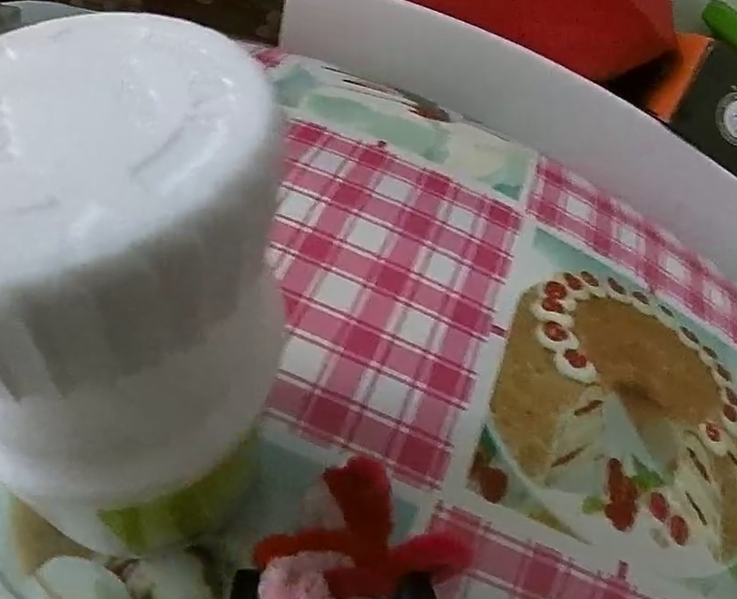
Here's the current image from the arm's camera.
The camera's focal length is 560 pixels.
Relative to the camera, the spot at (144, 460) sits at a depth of 64 mm.
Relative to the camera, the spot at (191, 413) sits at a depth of 66 mm.
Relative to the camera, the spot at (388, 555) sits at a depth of 109 mm.
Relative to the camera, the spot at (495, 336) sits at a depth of 175 mm.
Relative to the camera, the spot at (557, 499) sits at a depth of 145 mm.
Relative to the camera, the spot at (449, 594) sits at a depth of 122 mm.
